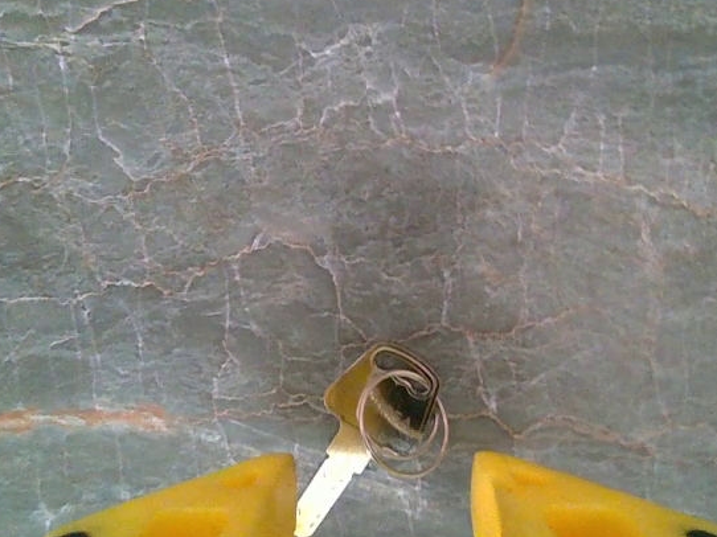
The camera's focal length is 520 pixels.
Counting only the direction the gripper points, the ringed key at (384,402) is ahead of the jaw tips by 2.5 cm.
